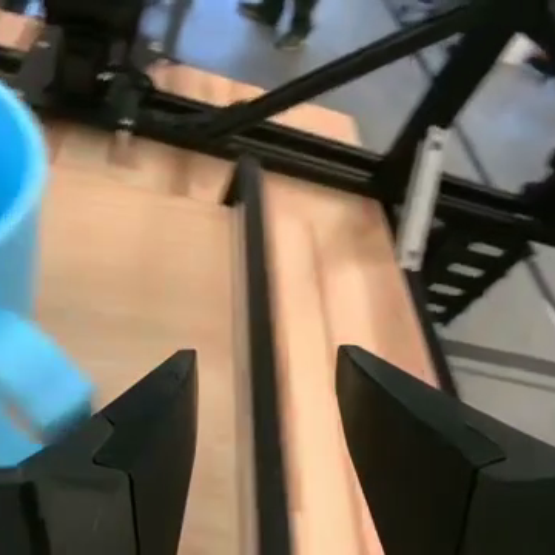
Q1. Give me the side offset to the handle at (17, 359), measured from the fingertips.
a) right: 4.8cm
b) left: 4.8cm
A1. b

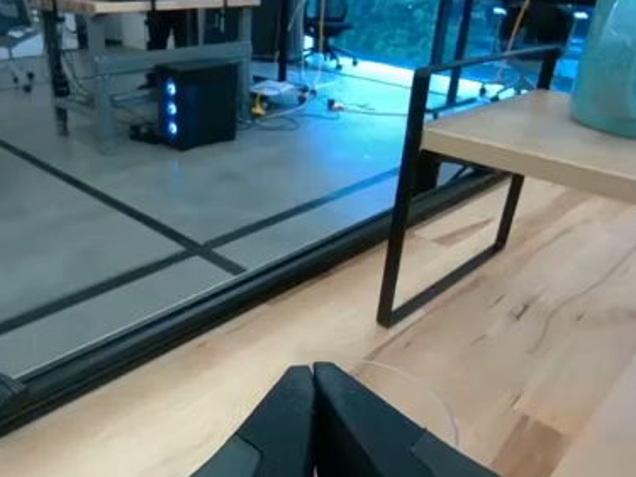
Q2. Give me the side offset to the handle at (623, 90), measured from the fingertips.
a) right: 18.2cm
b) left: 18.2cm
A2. a

